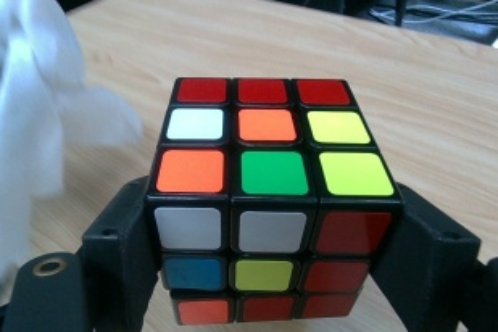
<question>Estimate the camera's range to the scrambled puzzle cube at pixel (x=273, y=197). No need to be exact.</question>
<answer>7 cm</answer>
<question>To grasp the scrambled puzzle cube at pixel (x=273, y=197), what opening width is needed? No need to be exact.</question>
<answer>5 cm</answer>
